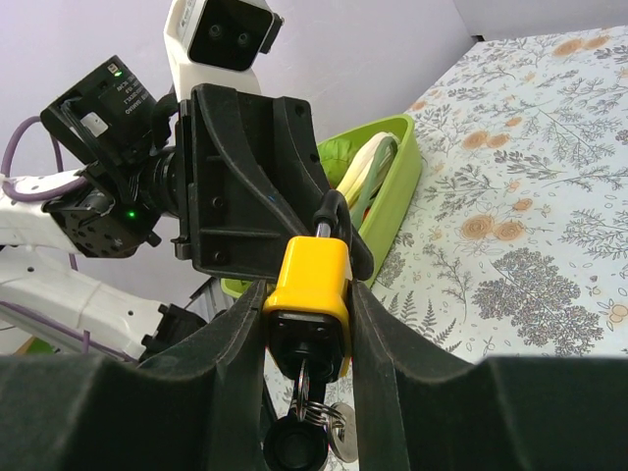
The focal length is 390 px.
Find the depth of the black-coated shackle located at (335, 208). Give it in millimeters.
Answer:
161
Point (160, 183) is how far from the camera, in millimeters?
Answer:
263
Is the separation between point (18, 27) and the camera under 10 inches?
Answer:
No.
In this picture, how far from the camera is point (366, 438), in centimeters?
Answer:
10.1
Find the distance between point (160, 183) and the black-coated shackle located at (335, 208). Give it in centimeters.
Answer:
15.5
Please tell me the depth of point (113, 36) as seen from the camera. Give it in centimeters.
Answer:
61.7
